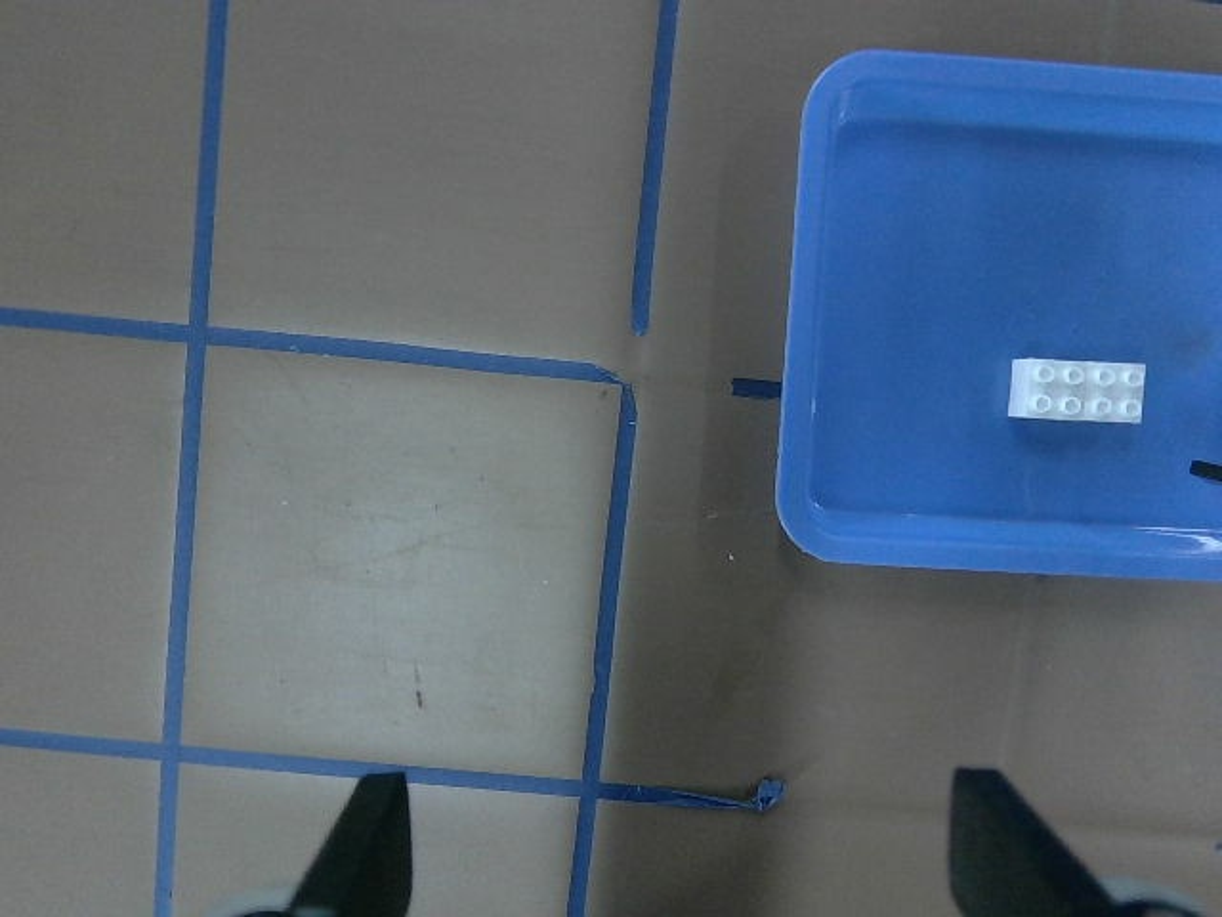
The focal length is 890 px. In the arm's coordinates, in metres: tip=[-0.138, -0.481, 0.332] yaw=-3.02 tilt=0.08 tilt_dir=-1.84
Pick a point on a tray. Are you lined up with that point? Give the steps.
Tray: at (993, 545)
Where the gripper would land: (625, 538)
Gap right in the picture: about 0.199 m
Gap up in the picture: about -0.004 m
Picture right, in the arm's axes = (cos(yaw), sin(yaw)) = (cos(-3.02), sin(-3.02)) = (-0.993, -0.121)
Picture up, in the arm's axes = (-sin(yaw), cos(yaw)) = (0.121, -0.993)
Move = gap right * picture right + gap up * picture up = 0.199 * (-0.993, -0.121) + (-0.004) * (0.121, -0.993) = (-0.198, -0.020) m
New position = tip + move = (-0.138, -0.481) + (-0.198, -0.020) = (-0.336, -0.501) m
Length of the move = sqrt((-0.198)^2 + (-0.020)^2) = 0.199 m
Lined up (within 0.02 m)? 0.199 >= 0.02, so no
